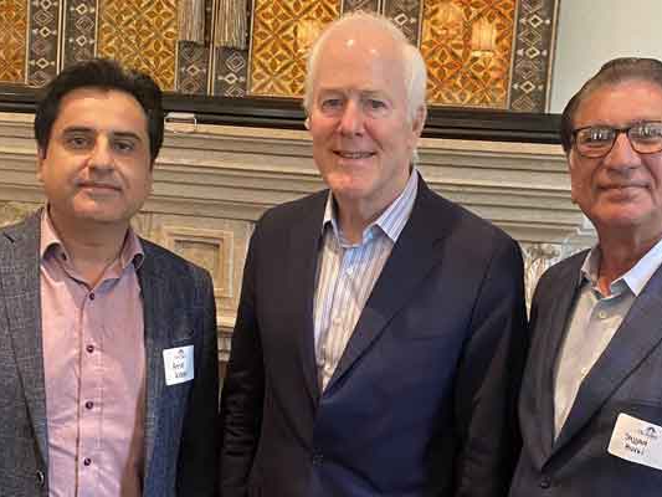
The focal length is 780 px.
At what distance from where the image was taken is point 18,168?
2783 mm

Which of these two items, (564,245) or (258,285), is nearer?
(258,285)

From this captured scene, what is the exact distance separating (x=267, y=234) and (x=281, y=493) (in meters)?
0.59

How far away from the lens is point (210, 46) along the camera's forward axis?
9.04 ft

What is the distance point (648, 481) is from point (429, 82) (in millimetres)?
1622

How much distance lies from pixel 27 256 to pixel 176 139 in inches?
42.5

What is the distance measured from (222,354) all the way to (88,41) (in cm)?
121

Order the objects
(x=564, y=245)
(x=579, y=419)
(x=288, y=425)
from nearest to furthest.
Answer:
(x=579, y=419) < (x=288, y=425) < (x=564, y=245)

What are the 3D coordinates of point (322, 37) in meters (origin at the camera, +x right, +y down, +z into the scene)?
(-0.02, -0.45, 1.66)

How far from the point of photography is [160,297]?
1.75 metres

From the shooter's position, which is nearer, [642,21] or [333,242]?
[333,242]

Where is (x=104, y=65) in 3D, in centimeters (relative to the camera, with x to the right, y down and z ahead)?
(-48, -39, 170)

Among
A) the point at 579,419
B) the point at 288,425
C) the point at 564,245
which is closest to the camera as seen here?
the point at 579,419

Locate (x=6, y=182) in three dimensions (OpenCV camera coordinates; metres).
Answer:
(-1.14, -0.23, 2.81)

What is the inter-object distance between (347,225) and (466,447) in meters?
0.54

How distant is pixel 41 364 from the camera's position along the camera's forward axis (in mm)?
1557

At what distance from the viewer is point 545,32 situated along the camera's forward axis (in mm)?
2515

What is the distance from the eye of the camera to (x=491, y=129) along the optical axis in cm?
243

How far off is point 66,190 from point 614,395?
1.14m

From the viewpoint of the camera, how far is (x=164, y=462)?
170 cm

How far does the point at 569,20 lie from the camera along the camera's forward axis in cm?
289

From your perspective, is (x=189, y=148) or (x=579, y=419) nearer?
(x=579, y=419)

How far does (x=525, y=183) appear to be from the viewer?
7.95 ft
